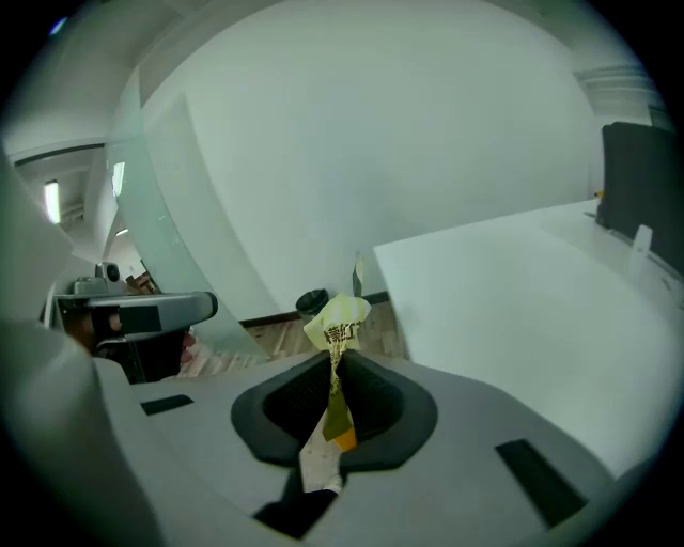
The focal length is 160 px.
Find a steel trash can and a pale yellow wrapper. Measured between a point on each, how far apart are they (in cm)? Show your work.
Steel trash can: pixel (313, 301), depth ≈ 121.6 cm
Pale yellow wrapper: pixel (338, 319), depth ≈ 11.3 cm
Offset in the image plane ≈ 28.4 cm
Depth offset = 121.6 − 11.3 = 110.3 cm
Distance = √(offset in the image plane² + depth offset²) = √(28.4² + 110.3²) = 113.9 cm
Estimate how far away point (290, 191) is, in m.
0.94
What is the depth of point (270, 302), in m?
1.37
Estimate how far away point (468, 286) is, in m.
0.18
